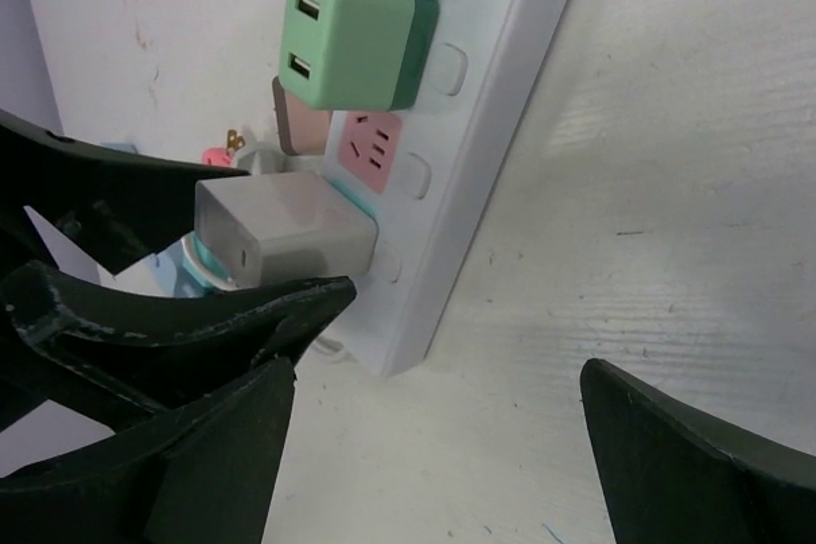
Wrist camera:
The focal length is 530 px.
1. If the image is rotated 180 degrees, which side of the power strip does the white charger plug at (283, 226) end up on: right or left?
right
2. Do you agree or disagree: the gripper isn't to the right of the white charger plug at (283, 226) in the wrist camera image.
disagree
3. Suppose the green plug at (357, 34) is centered in the frame; which way should the camera turn to center the power strip instead, right or left?
right
